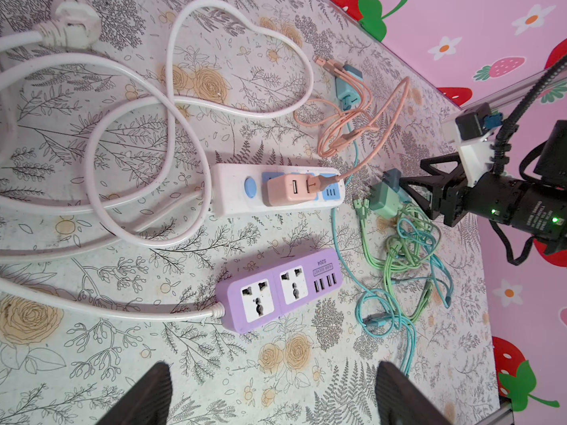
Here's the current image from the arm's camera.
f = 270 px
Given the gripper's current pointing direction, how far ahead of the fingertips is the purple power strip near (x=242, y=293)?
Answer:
149 mm
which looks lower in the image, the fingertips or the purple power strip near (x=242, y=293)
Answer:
the fingertips
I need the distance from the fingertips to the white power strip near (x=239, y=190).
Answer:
209 mm
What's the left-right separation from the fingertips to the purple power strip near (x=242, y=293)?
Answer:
left 30 mm
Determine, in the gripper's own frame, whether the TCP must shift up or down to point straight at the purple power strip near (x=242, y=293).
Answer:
down
